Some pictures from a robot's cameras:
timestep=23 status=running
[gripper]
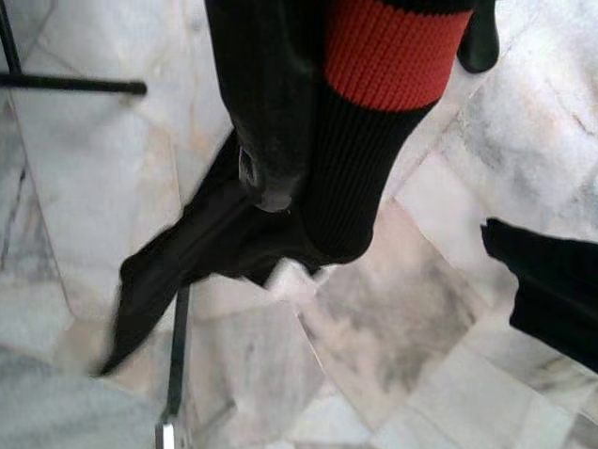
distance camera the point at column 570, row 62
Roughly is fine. 25 inches
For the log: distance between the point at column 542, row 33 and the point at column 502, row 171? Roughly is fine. 9 inches
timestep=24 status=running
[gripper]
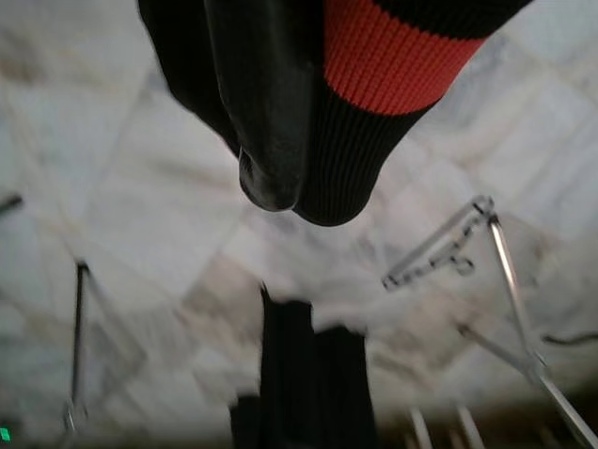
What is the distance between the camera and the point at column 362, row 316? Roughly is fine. 45 inches
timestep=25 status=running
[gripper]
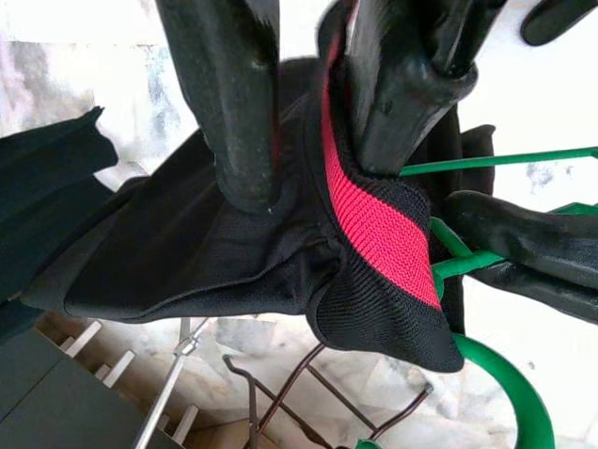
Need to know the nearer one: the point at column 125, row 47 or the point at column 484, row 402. the point at column 125, row 47
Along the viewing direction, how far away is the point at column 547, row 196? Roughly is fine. 34 inches
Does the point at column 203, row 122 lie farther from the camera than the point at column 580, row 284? nope
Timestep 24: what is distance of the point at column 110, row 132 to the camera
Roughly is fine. 31 inches
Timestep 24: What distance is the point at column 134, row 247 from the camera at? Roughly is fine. 37 inches
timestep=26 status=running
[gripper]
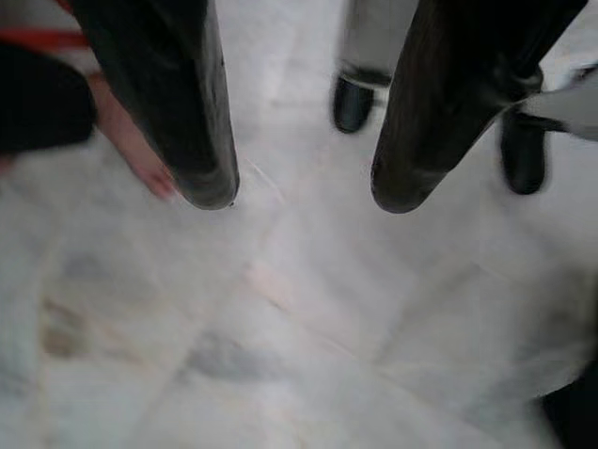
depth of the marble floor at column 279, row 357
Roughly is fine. 25 inches
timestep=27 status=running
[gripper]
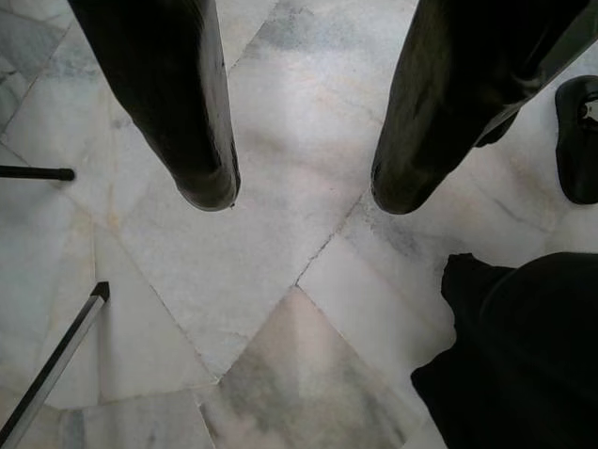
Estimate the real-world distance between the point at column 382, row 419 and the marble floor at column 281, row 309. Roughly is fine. 9 inches
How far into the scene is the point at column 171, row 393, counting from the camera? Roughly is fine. 26 inches
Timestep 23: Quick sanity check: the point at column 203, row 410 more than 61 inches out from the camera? nope
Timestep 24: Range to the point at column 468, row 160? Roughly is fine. 33 inches
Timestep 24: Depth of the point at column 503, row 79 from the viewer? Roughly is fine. 29 inches
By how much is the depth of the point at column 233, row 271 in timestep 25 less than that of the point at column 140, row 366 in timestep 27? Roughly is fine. 21 inches
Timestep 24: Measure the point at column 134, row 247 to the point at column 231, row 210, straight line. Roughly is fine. 11 inches
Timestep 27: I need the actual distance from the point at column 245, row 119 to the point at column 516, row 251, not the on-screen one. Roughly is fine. 19 inches
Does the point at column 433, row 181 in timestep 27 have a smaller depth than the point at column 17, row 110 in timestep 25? yep
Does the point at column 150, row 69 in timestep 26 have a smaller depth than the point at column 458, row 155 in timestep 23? yep
